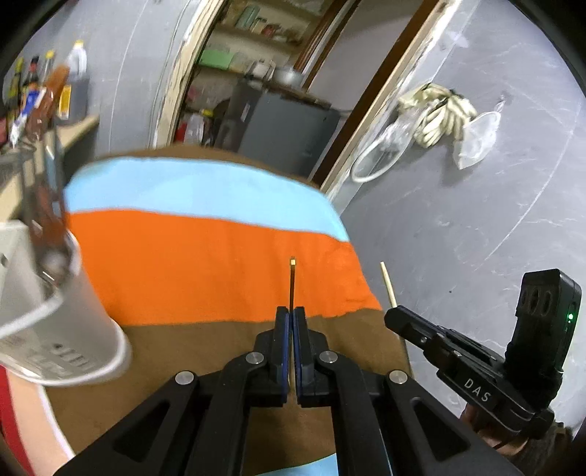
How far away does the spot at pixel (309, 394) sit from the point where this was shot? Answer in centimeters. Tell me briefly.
The distance between the lens and the spot at pixel (309, 394) is 6.3 cm.

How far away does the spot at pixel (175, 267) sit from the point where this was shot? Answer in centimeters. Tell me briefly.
The distance between the lens and the spot at pixel (175, 267) is 22.8 cm.

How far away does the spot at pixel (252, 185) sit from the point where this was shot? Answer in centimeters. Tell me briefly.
The distance between the lens and the spot at pixel (252, 185) is 39.5 cm.

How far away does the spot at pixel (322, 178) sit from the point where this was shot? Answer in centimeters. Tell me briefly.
The distance between the lens and the spot at pixel (322, 178) is 99.0 cm.

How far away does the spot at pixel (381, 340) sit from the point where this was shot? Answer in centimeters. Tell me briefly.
The distance between the lens and the spot at pixel (381, 340) is 29.3 cm.

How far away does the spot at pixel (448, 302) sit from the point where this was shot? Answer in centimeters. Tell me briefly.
The distance between the lens and the spot at pixel (448, 302) is 60.0 cm.

